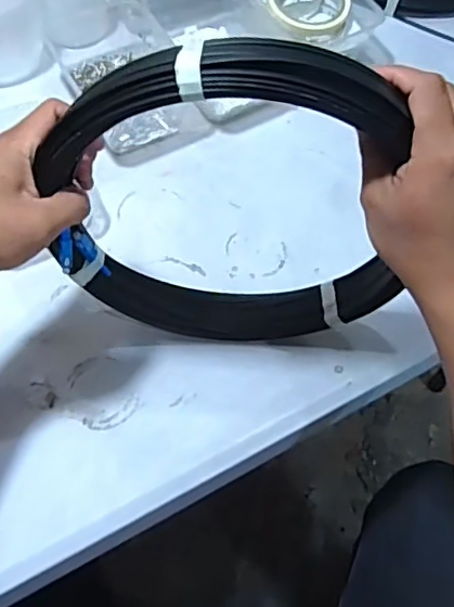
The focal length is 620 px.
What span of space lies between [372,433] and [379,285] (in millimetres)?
844

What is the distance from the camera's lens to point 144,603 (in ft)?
3.452

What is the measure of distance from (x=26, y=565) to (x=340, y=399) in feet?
0.885

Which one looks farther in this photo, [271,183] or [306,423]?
[271,183]

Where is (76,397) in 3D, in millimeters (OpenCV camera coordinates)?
(-127, 75, 517)

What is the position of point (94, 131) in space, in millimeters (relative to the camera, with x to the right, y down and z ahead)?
(-80, -104, 355)

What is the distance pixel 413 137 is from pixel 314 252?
253 mm

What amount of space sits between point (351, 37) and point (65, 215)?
453 millimetres

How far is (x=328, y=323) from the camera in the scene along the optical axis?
51.1 cm

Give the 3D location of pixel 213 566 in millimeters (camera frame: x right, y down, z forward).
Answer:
(-27, 449, 1129)

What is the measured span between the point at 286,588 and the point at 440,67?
2.897 ft

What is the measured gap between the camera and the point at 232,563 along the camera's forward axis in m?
1.140

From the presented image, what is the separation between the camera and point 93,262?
47.8cm

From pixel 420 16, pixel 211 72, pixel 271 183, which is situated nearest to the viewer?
pixel 211 72

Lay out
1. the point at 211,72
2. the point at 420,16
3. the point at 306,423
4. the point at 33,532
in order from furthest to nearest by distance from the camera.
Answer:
the point at 420,16 → the point at 306,423 → the point at 33,532 → the point at 211,72

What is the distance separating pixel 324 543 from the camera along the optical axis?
3.849ft

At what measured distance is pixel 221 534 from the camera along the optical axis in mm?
1160

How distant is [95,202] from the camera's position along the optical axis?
616 millimetres

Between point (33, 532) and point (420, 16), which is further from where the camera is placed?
point (420, 16)

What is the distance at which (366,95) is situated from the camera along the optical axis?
347mm

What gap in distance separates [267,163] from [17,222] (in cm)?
35.0

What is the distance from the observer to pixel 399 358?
0.546 metres
